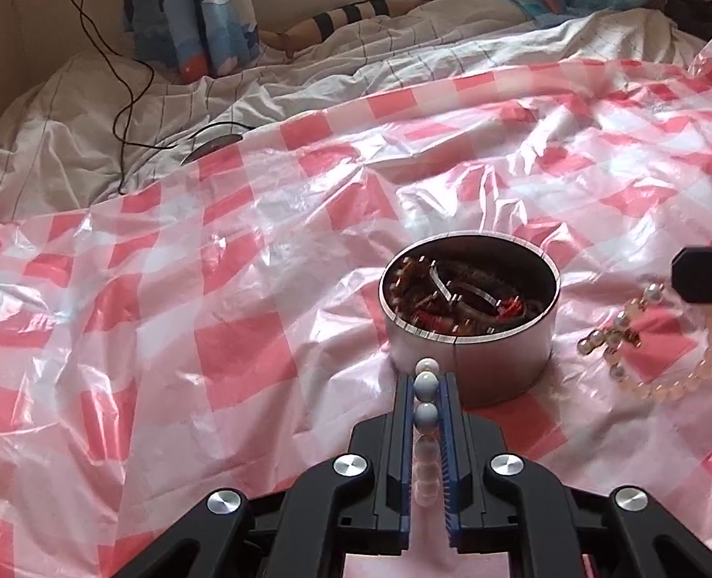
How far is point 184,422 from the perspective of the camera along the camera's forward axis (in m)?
0.209

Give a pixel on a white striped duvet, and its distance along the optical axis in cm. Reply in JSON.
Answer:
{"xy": [395, 50], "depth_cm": 68.2}

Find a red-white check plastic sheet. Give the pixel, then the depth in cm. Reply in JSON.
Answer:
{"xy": [157, 329], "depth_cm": 26.5}

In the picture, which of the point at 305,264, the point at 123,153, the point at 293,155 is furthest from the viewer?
the point at 123,153

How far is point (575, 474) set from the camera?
158 mm

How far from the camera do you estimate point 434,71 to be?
587mm

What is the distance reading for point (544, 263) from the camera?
21.5cm

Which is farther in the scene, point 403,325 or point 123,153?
point 123,153

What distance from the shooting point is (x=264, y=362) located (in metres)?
0.235

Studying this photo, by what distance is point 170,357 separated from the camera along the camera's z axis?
23.5 centimetres

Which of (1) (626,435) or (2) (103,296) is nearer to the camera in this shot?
(1) (626,435)

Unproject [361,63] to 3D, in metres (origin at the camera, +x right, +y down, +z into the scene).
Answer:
(-0.002, -0.408, 0.662)

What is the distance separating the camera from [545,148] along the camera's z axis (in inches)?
15.29

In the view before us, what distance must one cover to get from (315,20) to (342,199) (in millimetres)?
722

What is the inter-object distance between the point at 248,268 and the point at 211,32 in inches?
24.67

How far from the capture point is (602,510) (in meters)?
0.063

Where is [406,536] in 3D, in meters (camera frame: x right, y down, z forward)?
(0.008, 0.049, 0.069)

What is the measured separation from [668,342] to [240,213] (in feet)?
1.176
